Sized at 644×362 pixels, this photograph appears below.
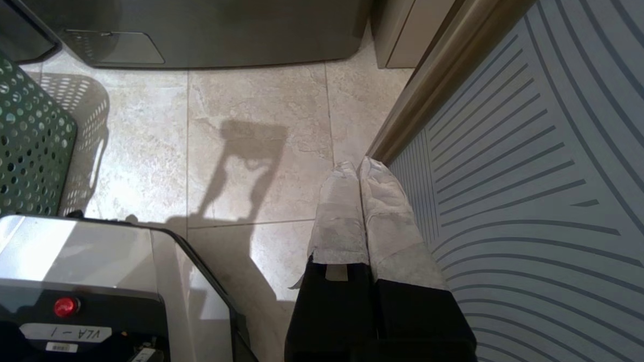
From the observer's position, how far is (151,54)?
756mm

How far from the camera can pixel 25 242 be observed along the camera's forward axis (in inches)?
18.93

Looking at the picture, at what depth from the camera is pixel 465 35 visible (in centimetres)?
24.5

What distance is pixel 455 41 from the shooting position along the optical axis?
25.2 cm

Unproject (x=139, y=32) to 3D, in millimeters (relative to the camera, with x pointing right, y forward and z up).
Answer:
(-358, 686, 290)

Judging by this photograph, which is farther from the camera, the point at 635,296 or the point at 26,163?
the point at 26,163

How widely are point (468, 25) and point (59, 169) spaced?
79.6cm

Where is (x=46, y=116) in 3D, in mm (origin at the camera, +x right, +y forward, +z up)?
(-519, 660, 122)

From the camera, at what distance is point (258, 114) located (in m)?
0.812

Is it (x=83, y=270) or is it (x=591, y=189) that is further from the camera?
(x=83, y=270)

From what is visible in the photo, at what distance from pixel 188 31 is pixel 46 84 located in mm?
389

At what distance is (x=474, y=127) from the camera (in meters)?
0.266

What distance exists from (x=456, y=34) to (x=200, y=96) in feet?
2.256

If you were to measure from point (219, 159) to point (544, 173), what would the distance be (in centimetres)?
68.8

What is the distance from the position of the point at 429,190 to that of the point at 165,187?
0.604 m

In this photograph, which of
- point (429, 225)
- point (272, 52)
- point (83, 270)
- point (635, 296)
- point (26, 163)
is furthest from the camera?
point (272, 52)

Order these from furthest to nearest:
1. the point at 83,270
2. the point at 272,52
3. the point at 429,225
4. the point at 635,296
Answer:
the point at 272,52
the point at 83,270
the point at 429,225
the point at 635,296

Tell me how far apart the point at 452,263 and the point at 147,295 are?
40.3 cm

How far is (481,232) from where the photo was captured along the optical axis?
10.30 inches

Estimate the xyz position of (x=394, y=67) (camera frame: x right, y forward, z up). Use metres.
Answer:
(0.175, 0.850, 0.277)

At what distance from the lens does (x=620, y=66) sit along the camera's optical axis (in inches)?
5.83

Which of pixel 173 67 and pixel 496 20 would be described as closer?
pixel 496 20

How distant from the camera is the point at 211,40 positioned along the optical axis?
2.362ft
